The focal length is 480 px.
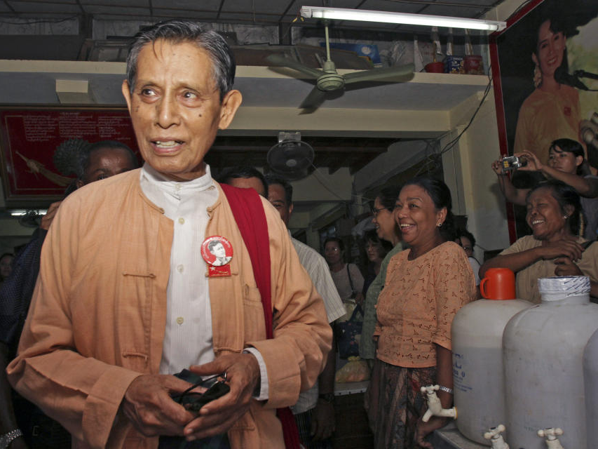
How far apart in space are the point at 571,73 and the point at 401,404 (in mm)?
3365

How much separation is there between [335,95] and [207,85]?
4.48 metres

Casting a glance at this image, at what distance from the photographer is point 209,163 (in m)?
7.80

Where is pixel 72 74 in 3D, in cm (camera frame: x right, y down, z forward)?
(-216, -143, 455)

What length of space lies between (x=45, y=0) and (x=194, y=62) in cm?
563

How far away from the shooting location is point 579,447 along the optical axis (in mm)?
1195

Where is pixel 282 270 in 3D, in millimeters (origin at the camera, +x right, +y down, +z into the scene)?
(-38, 108, 1134)

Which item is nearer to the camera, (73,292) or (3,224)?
(73,292)

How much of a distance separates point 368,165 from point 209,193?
832cm

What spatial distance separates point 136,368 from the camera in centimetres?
96

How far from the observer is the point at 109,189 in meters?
1.08

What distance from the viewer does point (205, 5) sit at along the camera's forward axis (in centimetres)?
572

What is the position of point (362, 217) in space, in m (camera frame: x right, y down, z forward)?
(1.14, -0.13, 8.61)

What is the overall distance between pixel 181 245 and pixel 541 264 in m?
2.31

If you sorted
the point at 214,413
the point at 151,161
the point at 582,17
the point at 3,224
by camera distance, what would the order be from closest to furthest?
the point at 214,413, the point at 151,161, the point at 582,17, the point at 3,224

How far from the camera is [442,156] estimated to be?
6276 mm

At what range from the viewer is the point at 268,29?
6.37 metres

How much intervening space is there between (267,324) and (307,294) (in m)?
0.12

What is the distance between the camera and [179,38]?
3.44ft

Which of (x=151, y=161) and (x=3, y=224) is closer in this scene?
(x=151, y=161)

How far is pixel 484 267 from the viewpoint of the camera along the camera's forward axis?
3012 mm

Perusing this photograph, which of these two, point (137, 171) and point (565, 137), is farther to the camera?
point (565, 137)

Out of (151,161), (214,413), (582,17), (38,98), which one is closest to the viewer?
(214,413)
